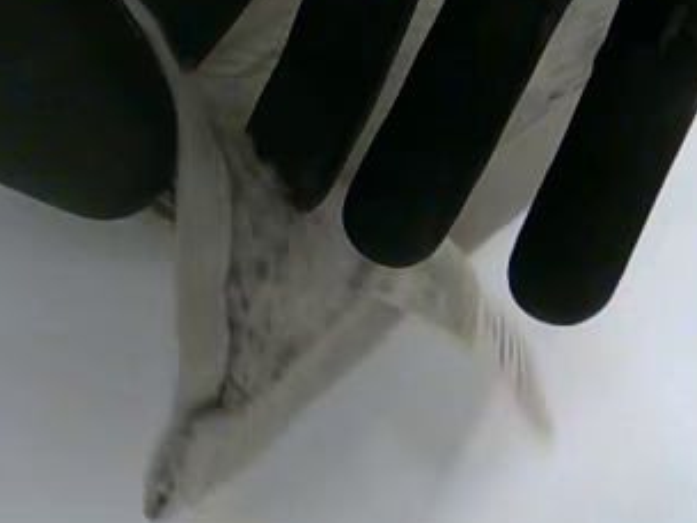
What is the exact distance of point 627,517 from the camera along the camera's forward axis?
0.227m

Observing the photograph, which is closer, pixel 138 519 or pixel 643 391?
pixel 138 519

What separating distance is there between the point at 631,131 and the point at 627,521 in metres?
0.137

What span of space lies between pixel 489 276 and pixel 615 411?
4.9cm

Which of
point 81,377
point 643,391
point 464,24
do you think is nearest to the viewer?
point 464,24

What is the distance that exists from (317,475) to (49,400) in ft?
0.195

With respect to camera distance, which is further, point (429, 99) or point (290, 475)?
point (290, 475)

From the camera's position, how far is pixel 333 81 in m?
0.134

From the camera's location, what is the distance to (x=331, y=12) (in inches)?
5.22

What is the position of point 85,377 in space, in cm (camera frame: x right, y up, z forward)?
(-5.2, -2.3, 17.7)

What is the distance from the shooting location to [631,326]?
246 mm

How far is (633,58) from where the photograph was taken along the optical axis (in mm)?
121

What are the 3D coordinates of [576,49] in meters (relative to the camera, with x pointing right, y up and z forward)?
(0.060, 0.057, 0.248)

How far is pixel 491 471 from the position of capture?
213mm

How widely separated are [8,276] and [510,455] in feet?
0.397

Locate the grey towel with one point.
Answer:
(246,301)

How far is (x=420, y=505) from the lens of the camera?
0.669ft

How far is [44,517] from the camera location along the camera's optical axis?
0.557 ft
